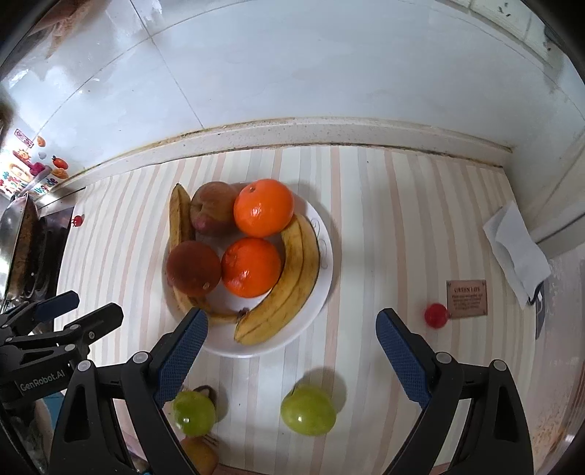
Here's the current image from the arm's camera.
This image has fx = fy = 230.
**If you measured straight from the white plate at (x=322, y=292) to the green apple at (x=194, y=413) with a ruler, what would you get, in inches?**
About 7.8 in, straight-line.

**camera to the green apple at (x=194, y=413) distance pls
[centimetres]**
Depth: 18.3 cm.

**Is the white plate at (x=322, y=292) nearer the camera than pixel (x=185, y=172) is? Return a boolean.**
true

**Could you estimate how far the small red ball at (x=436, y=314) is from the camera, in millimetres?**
206 mm.

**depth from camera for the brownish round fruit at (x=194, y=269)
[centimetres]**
I'd say 19.0 cm.

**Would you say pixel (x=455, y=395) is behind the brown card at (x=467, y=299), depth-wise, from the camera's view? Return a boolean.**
false

